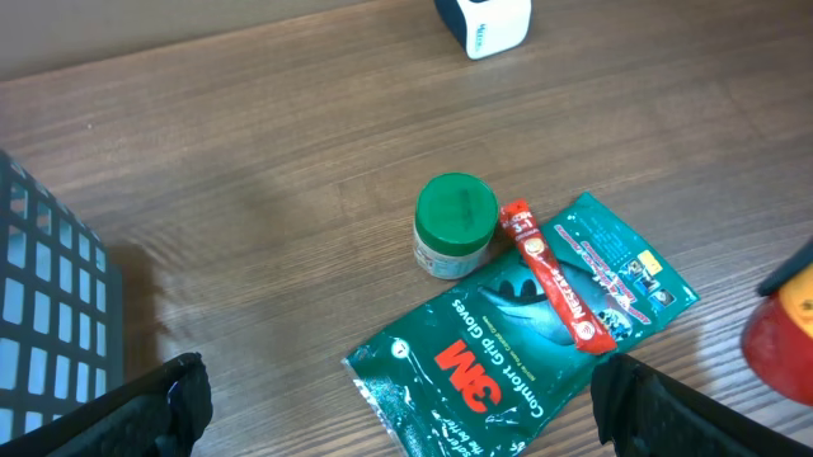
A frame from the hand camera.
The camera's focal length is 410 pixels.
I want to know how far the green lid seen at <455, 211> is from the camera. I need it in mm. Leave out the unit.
326
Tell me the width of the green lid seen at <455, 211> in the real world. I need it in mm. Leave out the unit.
64
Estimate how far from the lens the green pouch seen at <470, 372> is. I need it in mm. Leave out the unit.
334
